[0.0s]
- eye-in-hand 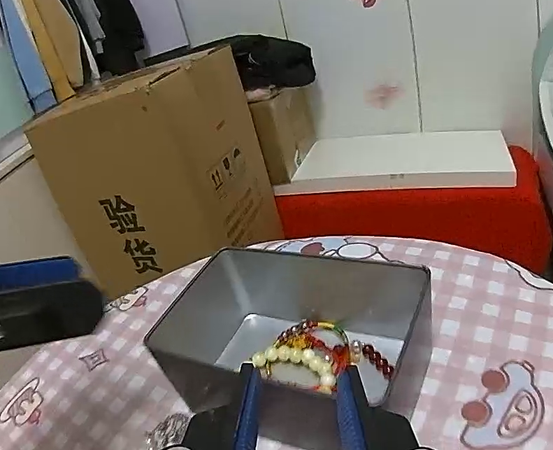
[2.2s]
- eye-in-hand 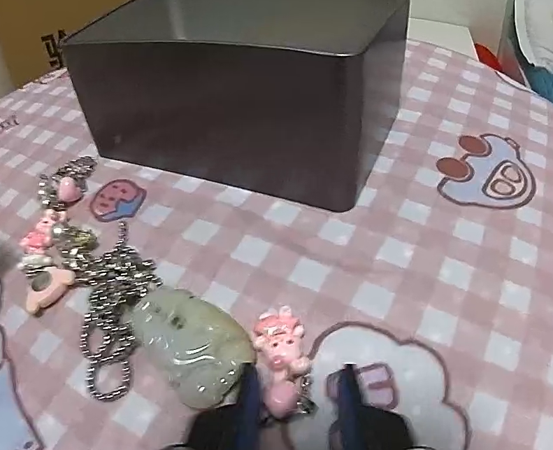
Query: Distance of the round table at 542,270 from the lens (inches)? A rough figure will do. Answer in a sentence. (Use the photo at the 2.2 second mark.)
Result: The round table at 542,270 has a depth from the camera of 6 in.
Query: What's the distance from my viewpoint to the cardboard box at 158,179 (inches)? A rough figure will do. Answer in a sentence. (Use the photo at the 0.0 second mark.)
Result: The estimated depth of the cardboard box at 158,179 from the camera is 33 in.
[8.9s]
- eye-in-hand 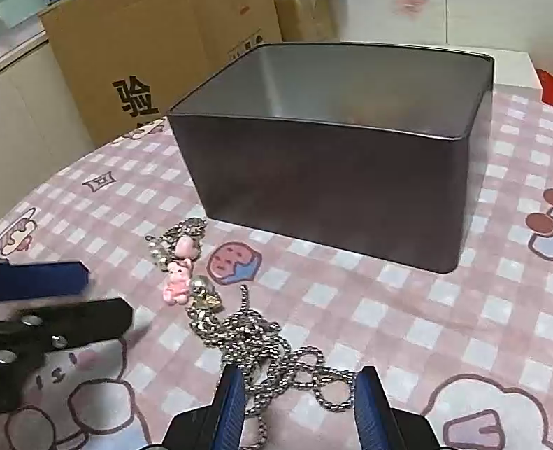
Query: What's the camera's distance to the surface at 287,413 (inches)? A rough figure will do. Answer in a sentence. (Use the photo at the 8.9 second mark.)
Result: The surface at 287,413 appears at a camera distance of 6 in.
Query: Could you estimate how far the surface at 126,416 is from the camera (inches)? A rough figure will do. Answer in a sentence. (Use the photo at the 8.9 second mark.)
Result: Along the camera's viewing axis, the surface at 126,416 is 6 in out.
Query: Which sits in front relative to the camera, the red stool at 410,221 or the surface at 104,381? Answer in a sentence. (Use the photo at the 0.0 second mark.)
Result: From the camera's viewpoint, the closer of the red stool at 410,221 and the surface at 104,381 is the surface at 104,381.
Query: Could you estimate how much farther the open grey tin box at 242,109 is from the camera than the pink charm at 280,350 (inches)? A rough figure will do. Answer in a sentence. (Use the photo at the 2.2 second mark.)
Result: The extra depth of the open grey tin box at 242,109 over the pink charm at 280,350 is 1 in.
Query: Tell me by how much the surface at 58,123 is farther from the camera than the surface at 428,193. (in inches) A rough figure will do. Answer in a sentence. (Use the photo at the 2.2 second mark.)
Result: The range offset of the surface at 58,123 beyond the surface at 428,193 is 3 in.
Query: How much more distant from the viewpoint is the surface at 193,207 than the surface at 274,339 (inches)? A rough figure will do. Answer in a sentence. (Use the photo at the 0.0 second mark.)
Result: The range offset of the surface at 193,207 beyond the surface at 274,339 is 23 in.
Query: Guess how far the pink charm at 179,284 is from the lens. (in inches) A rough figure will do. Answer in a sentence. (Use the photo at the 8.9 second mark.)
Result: The camera is separated from the pink charm at 179,284 by 8 in.
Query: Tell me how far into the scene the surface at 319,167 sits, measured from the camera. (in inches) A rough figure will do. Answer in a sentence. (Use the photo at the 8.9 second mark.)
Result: The distance between the lens and the surface at 319,167 is 7 in.
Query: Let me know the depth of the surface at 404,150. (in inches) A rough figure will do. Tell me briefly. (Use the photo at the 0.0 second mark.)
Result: The depth of the surface at 404,150 is 49 in.
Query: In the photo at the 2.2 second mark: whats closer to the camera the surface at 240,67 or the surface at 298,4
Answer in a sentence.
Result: Out of the surface at 240,67 and the surface at 298,4, closest to the camera is the surface at 240,67.
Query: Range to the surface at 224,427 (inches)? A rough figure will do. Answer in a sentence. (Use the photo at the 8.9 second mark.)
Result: The estimated depth of the surface at 224,427 from the camera is 4 in.
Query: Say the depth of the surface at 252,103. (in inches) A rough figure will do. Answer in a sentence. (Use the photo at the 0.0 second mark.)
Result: The z-distance from the camera to the surface at 252,103 is 44 in.
